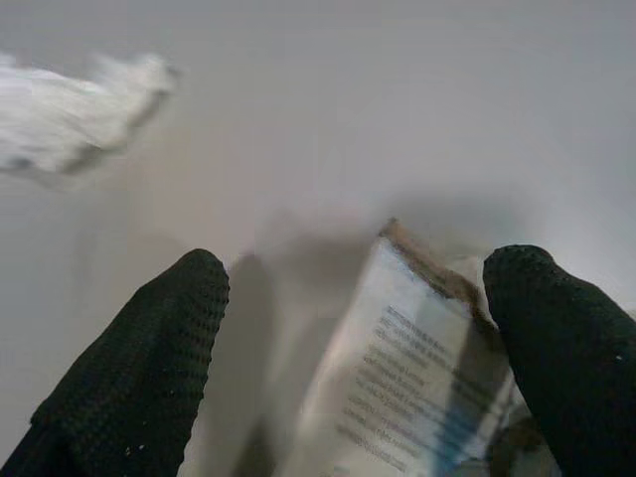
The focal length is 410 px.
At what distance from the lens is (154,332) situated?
6.5cm

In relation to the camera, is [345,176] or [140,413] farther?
[345,176]

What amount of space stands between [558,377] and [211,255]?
74 mm

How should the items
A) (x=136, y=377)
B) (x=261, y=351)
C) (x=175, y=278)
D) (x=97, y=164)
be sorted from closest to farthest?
(x=136, y=377), (x=175, y=278), (x=261, y=351), (x=97, y=164)

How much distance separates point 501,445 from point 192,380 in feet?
0.22

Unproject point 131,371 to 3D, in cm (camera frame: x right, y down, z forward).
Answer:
(-2.8, 1.9, 5.9)

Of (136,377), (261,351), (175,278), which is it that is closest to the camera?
(136,377)

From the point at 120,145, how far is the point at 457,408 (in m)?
0.14

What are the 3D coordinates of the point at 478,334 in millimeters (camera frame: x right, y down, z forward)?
(36, 21, 92)

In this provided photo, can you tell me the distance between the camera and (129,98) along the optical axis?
0.16 metres

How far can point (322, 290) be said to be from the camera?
0.12 metres

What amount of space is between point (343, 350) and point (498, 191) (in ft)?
0.27

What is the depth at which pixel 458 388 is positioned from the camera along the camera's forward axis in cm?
9.2

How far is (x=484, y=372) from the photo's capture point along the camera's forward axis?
9.2cm

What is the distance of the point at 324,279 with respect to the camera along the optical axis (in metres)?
0.12

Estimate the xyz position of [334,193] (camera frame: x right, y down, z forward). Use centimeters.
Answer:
(0.4, -1.6, 13.7)

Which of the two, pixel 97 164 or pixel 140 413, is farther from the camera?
pixel 97 164

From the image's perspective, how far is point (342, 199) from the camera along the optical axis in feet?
0.44

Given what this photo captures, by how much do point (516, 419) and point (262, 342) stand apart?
0.214 ft

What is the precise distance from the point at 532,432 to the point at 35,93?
0.19 metres

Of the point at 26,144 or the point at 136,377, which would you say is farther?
the point at 26,144

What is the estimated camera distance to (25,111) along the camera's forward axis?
0.473 ft

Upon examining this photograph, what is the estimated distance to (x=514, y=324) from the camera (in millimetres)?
82
